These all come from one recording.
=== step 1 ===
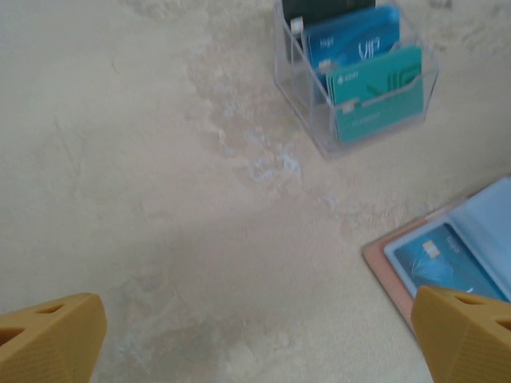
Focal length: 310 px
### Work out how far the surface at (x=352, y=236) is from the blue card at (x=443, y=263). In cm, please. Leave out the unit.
6.3

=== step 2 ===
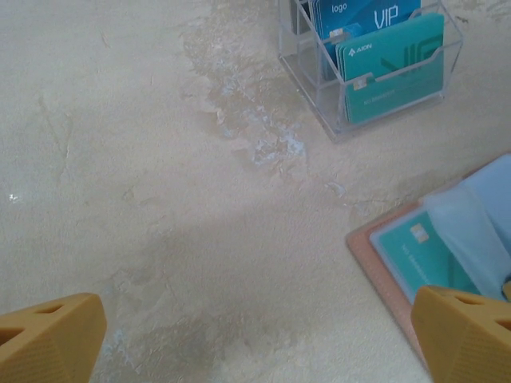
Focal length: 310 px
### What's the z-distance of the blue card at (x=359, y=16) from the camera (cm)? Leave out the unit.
21.9

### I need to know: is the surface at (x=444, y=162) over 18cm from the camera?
yes

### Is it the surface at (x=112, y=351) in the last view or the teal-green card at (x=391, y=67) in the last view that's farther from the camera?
teal-green card at (x=391, y=67) in the last view

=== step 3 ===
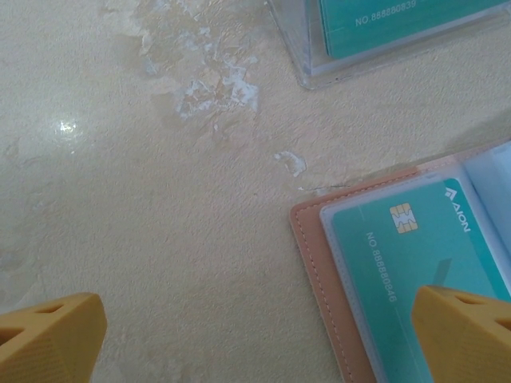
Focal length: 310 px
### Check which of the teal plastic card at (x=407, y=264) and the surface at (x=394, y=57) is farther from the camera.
surface at (x=394, y=57)

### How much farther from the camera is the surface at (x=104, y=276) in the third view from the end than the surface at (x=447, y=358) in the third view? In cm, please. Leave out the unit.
13.4

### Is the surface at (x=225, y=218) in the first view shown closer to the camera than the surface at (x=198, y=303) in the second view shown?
no

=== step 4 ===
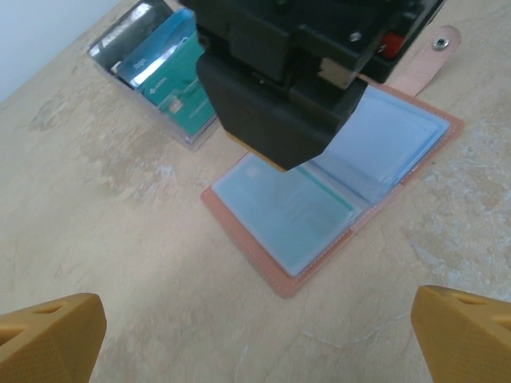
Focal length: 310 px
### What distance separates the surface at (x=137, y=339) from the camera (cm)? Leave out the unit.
20.6

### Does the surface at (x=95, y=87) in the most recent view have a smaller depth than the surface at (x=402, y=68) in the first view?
no

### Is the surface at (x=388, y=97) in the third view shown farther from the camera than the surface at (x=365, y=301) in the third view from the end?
no

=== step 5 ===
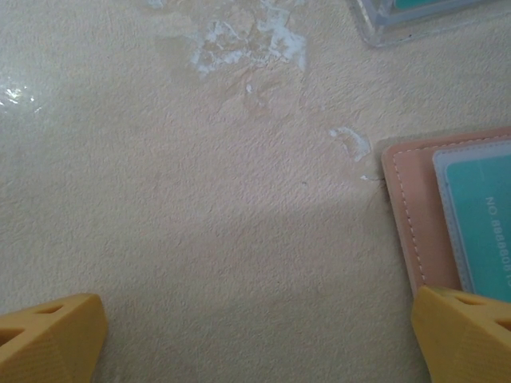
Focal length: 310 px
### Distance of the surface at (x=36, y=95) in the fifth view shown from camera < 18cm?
yes

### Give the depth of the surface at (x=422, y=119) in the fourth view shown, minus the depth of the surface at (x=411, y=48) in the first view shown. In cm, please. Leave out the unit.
-4.8

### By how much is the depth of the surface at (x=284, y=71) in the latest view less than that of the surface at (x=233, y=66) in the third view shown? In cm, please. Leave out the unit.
4.7

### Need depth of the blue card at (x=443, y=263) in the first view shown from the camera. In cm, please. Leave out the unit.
21.5

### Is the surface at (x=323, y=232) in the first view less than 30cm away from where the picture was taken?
yes

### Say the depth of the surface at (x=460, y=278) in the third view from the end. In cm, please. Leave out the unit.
11.9

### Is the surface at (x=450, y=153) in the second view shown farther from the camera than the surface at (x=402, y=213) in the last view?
yes

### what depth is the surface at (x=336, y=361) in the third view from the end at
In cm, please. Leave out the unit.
12.5

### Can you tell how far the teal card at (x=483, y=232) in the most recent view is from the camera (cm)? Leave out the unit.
9.7

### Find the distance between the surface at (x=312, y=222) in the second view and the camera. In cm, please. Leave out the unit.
21.1

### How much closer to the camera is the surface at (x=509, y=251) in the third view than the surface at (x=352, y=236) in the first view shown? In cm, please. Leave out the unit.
11.2

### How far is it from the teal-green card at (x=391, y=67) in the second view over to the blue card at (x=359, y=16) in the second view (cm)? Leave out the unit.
4.3

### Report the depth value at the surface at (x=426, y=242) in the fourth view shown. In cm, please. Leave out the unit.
17.4

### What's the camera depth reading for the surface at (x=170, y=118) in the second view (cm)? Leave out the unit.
24.1

